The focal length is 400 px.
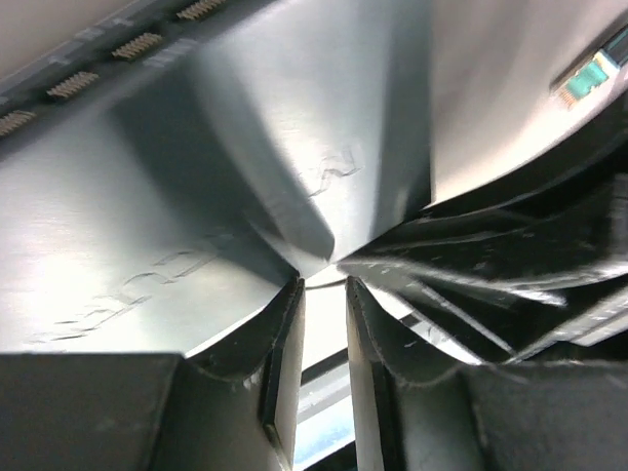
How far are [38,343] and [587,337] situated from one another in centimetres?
15.2

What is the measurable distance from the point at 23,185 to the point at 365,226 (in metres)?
0.099

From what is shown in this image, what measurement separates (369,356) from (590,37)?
168mm

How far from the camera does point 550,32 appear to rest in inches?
5.74

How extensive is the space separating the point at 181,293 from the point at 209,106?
60 mm

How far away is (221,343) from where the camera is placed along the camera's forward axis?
86mm

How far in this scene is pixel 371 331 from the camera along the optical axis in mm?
91

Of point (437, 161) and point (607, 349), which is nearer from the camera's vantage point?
point (607, 349)

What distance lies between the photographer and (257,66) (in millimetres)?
77

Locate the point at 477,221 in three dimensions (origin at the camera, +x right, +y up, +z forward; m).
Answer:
(0.055, 0.005, 0.134)

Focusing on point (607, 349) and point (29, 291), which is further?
point (607, 349)

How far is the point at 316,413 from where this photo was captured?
1.476ft

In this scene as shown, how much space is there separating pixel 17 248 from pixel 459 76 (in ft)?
0.463

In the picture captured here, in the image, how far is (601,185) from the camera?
0.101 m

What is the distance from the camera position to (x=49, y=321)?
0.101 metres

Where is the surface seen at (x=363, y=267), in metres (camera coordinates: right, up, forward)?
(0.021, -0.013, 0.167)

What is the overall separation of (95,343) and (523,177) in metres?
0.140

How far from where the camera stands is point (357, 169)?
0.371 ft

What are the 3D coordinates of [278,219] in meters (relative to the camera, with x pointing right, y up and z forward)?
(-0.010, 0.005, 0.113)

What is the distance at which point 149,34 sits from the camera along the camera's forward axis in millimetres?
75

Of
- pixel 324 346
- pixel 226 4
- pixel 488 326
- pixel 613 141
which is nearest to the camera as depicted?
pixel 226 4

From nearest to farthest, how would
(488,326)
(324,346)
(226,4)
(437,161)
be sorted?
(226,4)
(488,326)
(437,161)
(324,346)

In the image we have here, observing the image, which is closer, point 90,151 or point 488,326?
point 90,151
